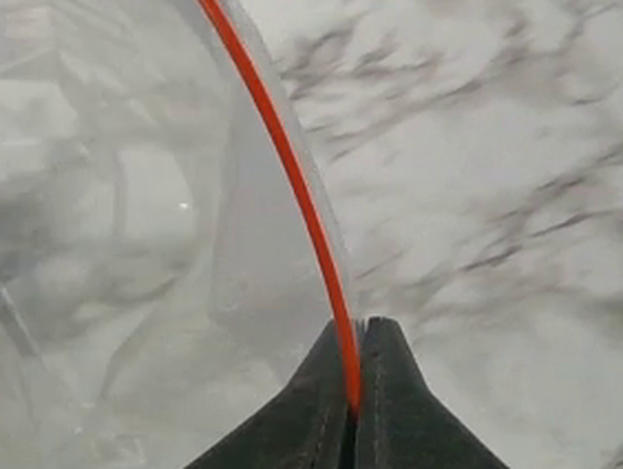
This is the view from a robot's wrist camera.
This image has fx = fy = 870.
The camera's distance to the spot at pixel [162, 308] comes out to 447 millimetres.
For the spot at pixel [436, 421] versus the spot at pixel [392, 246], the deeper object is the spot at pixel [392, 246].
Straight-line distance, the spot at pixel [195, 388] to the zip-top bag at [65, 200]: 125 millimetres.
The spot at pixel [199, 317] has a depth from the camera of 442 millimetres.
The estimated depth of the zip-top bag at [65, 200] from the camera is 471 millimetres.
